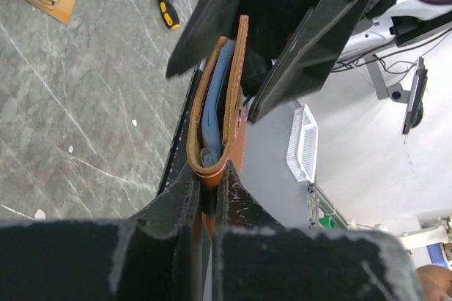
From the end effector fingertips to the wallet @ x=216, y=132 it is 3.9 cm.
